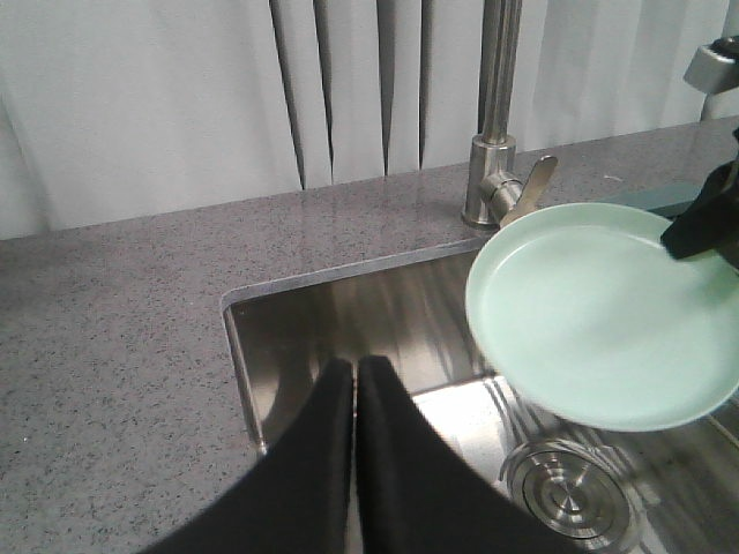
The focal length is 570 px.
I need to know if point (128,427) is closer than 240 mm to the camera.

No

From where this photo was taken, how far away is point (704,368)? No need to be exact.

About 35 cm.

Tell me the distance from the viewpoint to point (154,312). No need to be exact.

51 cm or so.

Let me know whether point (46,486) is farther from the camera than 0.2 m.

Yes

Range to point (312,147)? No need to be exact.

I'd estimate 68 cm.

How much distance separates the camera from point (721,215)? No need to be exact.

Estimated at 35 cm.

